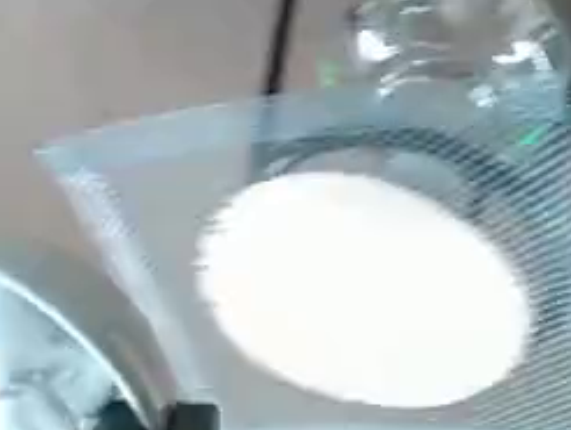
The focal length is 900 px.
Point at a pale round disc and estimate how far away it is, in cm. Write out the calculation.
Location: (349, 287)
Edge pixels: (200, 236), (526, 345)
Span in pixels = sqrt((526 - 200)^2 + (345 - 236)^2) = 344 px
Actual span: about 8.4 cm
Depth = focal length * actual span / span in pixels = 900 * 8.4 / 344 = 22.0 cm
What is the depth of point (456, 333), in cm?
22.1
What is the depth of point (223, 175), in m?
0.220
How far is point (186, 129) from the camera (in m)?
0.216
